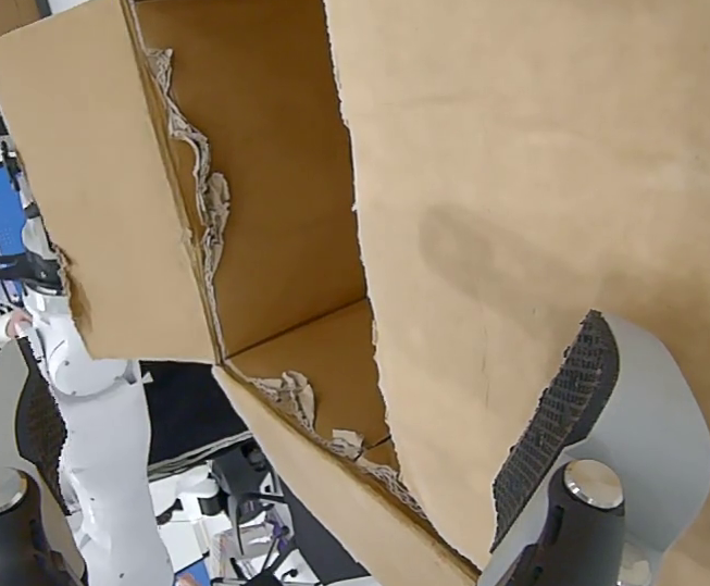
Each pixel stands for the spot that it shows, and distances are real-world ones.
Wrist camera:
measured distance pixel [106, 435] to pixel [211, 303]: 29.9 centimeters
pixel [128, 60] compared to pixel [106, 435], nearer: pixel [128, 60]
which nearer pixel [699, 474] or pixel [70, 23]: pixel [699, 474]
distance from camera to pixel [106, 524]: 55.9 centimeters
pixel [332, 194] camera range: 36.2 centimeters
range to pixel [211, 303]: 33.4 centimeters
